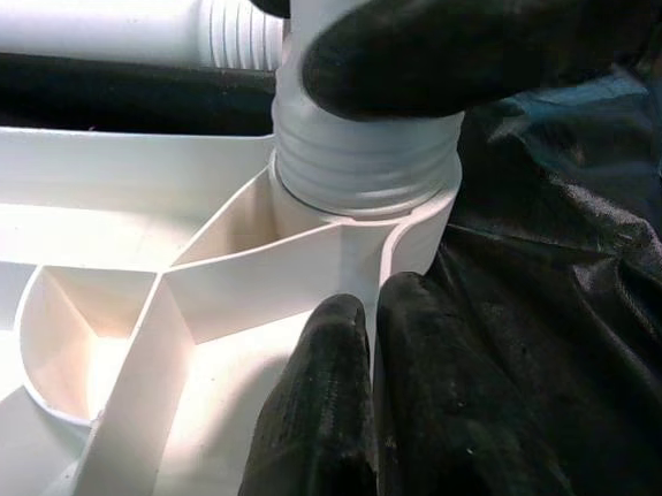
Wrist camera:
viewer distance to the point at (45, 346): 5.5 inches
sensor-to-point at (534, 0) distance: 2.9 inches
estimated depth of the point at (199, 356): 6.3 inches
the point at (131, 290) depth: 5.8 inches
